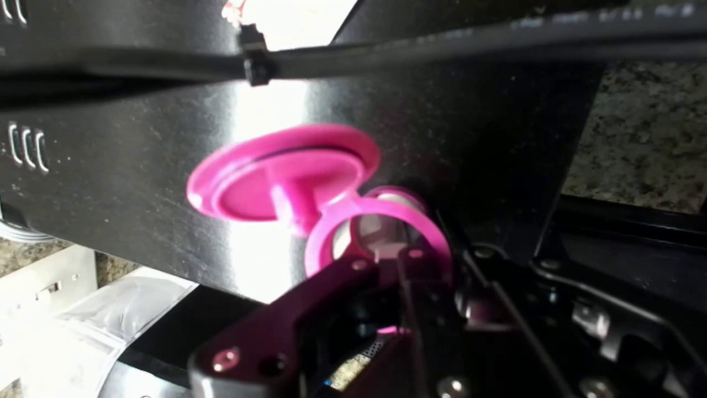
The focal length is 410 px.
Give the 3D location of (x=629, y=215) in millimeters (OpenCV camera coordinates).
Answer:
(253, 15, 376)

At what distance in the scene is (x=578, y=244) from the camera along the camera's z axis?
0.349 m

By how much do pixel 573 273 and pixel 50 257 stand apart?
469 millimetres

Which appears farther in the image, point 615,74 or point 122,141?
point 615,74

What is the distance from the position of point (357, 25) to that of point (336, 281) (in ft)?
0.337

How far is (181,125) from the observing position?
7.88 inches

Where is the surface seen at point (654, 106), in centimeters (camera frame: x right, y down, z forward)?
(28.6, -9.0, 39.0)

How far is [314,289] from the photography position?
10.9cm

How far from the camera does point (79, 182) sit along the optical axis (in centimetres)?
23.2

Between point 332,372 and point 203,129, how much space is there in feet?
0.444

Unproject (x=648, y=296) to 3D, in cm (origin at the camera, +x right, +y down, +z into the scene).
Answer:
(7.7, 2.6, 10.7)

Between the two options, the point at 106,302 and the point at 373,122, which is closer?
the point at 373,122

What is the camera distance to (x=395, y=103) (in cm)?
16.7

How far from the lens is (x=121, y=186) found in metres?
0.225

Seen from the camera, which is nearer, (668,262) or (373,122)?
(373,122)

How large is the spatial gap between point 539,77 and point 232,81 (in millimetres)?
129

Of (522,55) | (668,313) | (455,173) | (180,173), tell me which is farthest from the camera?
(180,173)

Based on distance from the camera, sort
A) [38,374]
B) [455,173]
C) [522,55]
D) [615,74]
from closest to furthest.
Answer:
[522,55], [455,173], [38,374], [615,74]

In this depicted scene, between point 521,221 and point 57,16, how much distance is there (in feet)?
0.790

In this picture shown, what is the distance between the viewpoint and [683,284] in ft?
0.998

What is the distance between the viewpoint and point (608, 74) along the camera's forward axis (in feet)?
1.286

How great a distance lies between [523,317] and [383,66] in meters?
0.108

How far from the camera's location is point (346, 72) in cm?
16.5
